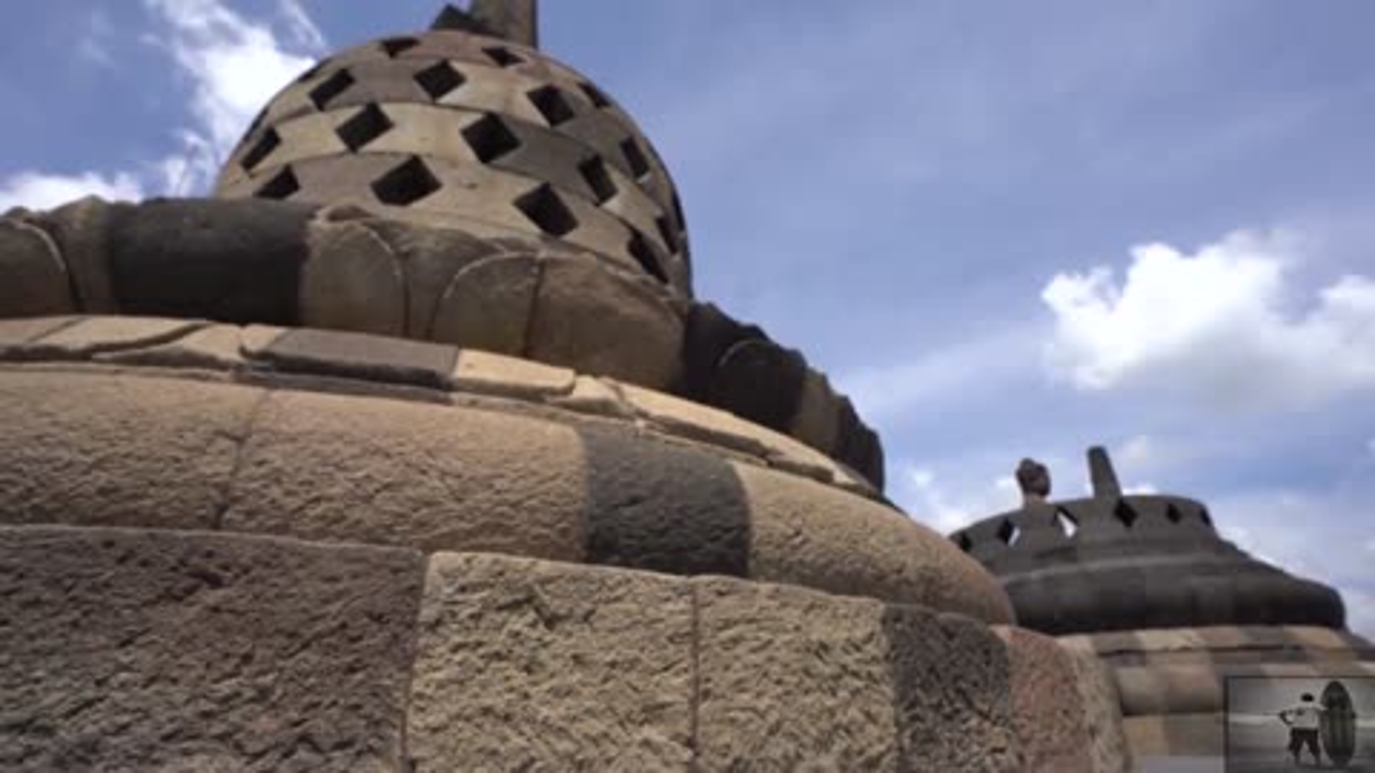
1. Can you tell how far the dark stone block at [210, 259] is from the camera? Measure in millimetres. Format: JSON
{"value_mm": 2447}
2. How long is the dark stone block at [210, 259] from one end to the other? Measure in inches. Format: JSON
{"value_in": 17.2}
